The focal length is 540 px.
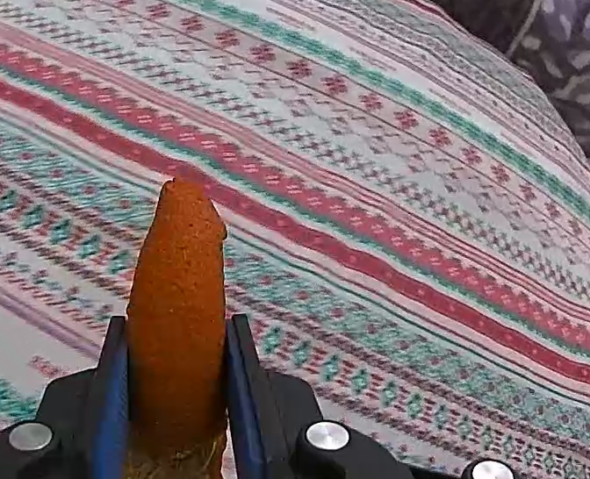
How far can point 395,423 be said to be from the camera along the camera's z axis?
0.278 metres

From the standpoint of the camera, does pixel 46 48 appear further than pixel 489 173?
No

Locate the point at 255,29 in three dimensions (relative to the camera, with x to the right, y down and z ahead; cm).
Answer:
(-2.6, -15.7, 38.5)

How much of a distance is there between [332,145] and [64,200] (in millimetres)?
178

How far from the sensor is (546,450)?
299 mm

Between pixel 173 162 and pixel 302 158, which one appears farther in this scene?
pixel 302 158

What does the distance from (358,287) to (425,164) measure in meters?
0.116

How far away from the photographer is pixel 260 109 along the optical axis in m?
0.358

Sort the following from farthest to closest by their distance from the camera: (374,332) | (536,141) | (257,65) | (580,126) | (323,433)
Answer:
(580,126) → (536,141) → (257,65) → (374,332) → (323,433)

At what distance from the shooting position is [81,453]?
0.072m

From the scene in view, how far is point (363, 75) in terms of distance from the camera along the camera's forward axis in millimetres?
392

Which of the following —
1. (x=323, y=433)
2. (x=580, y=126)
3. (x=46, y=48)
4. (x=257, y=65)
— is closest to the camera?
(x=323, y=433)

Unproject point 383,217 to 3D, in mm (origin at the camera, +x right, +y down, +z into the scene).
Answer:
(57, -14, 344)

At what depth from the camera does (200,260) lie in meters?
0.112

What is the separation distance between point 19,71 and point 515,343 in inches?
14.67

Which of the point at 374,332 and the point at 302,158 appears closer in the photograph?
the point at 374,332

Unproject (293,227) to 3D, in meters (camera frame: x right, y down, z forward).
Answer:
(-0.001, -0.007, 0.318)

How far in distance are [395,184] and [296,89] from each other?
0.319 ft

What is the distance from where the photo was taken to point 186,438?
10.3 cm

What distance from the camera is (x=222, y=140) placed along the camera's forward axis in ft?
1.088

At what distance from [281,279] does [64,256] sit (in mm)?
118

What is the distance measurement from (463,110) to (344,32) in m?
0.116

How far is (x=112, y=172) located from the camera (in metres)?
0.298
